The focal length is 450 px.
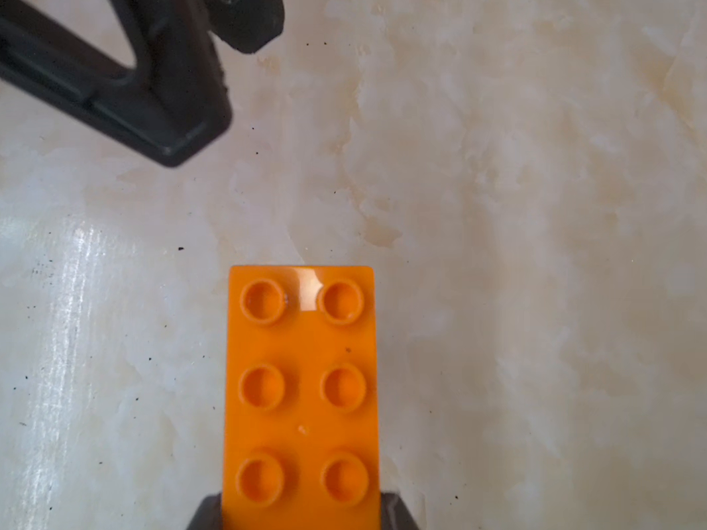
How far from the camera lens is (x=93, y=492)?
19.5 centimetres

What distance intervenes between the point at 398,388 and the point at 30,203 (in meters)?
0.216

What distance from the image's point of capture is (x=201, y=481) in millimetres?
205

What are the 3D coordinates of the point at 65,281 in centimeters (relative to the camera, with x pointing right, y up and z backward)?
(-15.1, -0.8, -21.4)

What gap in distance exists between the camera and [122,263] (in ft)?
0.724

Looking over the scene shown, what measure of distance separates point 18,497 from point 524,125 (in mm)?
325

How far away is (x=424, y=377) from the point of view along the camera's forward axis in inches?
9.31

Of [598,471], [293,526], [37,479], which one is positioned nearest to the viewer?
[293,526]

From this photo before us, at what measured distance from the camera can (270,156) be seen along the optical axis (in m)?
0.248

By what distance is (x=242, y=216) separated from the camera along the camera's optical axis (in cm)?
23.8

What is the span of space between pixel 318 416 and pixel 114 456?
16.7 centimetres

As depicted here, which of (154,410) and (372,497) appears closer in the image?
(372,497)

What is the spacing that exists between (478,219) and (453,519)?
14.6cm

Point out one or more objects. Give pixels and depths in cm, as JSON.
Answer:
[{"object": "long orange brick", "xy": [300, 381], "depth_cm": 8.8}]

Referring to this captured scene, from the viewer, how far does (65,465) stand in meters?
0.195

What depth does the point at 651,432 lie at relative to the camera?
25.2cm

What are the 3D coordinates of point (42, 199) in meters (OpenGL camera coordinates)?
(-0.168, 0.033, -0.220)

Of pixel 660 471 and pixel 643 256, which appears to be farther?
pixel 643 256
